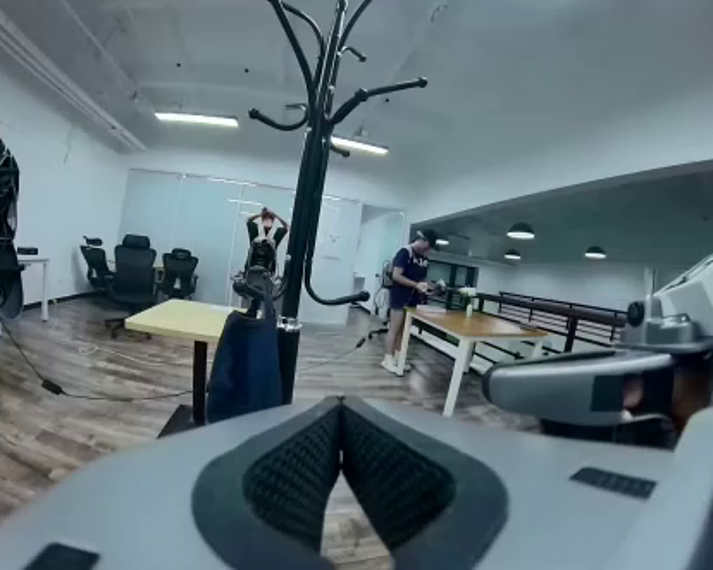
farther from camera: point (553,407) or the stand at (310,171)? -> For point (553,407) versus the stand at (310,171), the deeper object is the stand at (310,171).
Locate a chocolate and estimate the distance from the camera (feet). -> I don't see any chocolate in this image.
